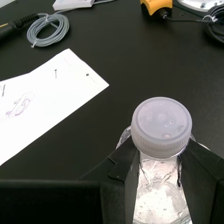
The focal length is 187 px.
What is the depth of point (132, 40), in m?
0.526
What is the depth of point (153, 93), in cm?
41.6
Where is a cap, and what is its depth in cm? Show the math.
Position in the image: (161, 120)
Edges: (155, 158), (166, 97)
Apparent size = √((166 − 155)² + (158 − 97)²) = 62 px
Actual size ≈ 3.0 cm
Distance = focal length × actual size / apparent size = 187 × 3.0 / 62 = 9.0 cm
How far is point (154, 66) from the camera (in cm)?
46.0
